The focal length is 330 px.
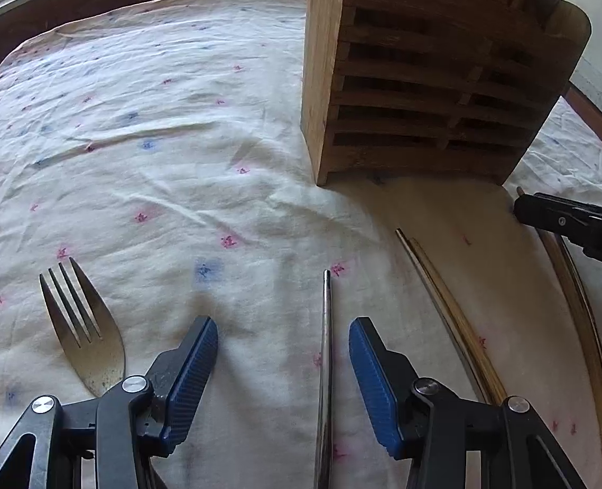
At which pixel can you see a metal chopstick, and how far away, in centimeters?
(325, 369), 11.7 centimeters

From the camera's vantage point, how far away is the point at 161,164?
16.5 centimetres

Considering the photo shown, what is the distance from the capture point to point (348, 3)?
0.092m

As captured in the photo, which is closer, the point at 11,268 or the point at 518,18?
the point at 518,18

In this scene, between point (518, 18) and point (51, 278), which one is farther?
point (51, 278)

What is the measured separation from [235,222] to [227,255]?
0.73 inches

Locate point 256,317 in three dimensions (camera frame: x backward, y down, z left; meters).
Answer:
(-0.125, 0.028, 0.017)

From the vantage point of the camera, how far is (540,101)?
13.3cm

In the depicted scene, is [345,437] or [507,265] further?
[507,265]

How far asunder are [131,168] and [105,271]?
6.5 cm

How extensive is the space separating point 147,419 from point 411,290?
11.7 cm

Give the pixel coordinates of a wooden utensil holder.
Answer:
(434, 69)

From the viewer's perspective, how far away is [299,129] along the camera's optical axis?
0.193 meters

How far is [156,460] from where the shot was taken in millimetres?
89

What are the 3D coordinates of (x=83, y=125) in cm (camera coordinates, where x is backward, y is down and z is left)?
(-18.1, -8.4, 15.2)

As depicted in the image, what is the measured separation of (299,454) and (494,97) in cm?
18.1

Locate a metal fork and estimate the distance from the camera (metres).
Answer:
(82,322), 0.111 metres

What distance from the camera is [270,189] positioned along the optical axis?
0.162 m

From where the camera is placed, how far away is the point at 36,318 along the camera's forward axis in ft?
0.354

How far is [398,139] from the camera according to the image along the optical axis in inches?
6.08
